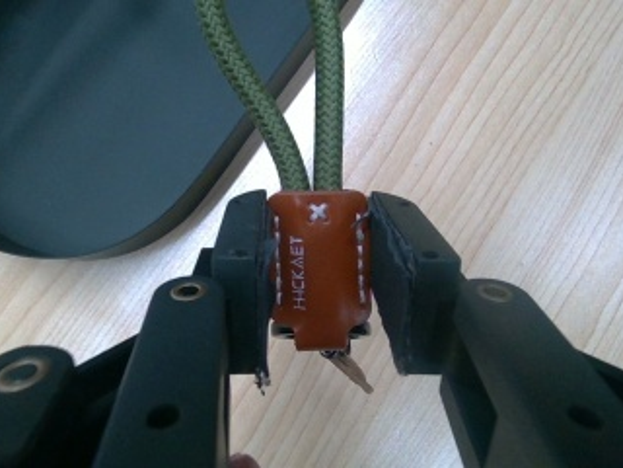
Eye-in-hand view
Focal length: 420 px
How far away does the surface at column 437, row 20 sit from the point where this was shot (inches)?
8.9
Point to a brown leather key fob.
column 318, row 279
